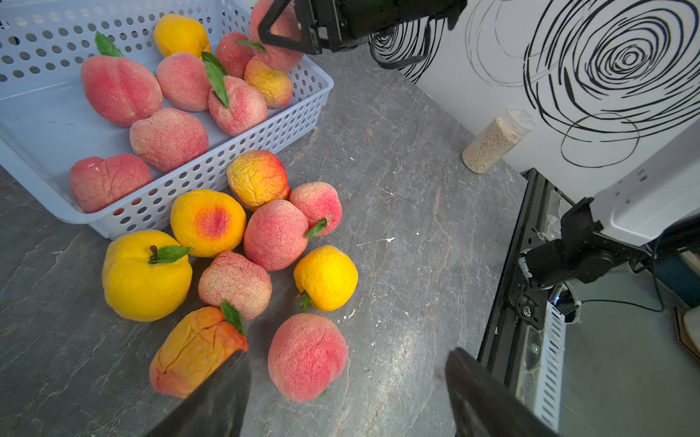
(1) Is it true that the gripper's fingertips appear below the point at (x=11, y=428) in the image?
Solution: no
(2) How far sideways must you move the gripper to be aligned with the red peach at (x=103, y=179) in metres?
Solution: 0.229 m left
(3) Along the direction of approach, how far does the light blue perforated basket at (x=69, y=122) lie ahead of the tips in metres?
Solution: 0.252 m
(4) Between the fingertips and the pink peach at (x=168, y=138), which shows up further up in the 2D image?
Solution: the pink peach at (x=168, y=138)
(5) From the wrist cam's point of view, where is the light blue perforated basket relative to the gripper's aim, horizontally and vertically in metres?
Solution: 0.335 m left, 0.054 m up
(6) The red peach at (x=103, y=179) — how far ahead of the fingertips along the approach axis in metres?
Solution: 0.159 m
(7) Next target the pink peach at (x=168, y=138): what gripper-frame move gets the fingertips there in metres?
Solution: 0.195 m left, 0.042 m up, 0.214 m forward
